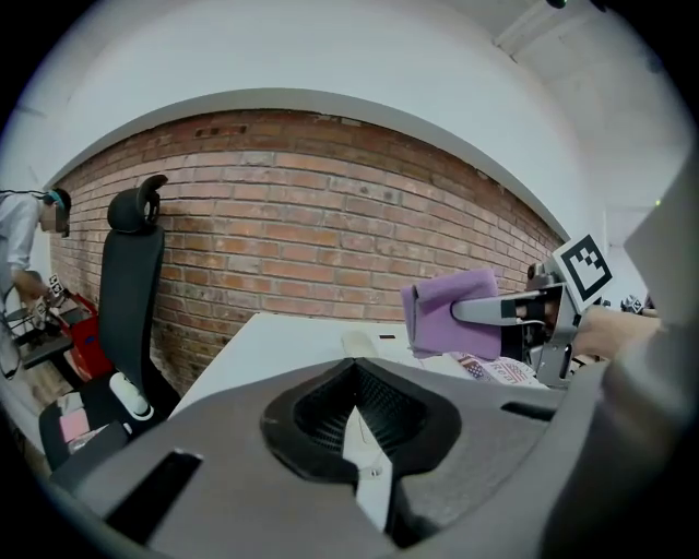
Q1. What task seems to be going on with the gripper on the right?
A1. Handling a purple cloth

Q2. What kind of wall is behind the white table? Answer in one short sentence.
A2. It is a reddish-brown brick wall.

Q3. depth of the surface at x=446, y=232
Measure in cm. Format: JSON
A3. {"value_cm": 58.2}

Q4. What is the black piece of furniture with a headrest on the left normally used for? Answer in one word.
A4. Sitting

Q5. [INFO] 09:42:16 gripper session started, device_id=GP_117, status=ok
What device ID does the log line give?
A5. GP_117

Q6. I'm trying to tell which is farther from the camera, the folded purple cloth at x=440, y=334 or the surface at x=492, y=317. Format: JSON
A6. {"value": "folded purple cloth at x=440, y=334"}

